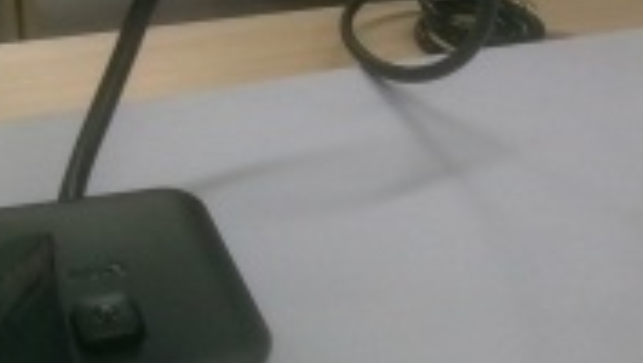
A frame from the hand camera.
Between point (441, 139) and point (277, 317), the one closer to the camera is point (277, 317).
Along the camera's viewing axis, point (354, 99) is 34.8 cm out.
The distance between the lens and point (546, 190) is 31.4 cm.
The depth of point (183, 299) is 15.7 cm.
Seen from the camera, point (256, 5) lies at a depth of 180.2 cm.
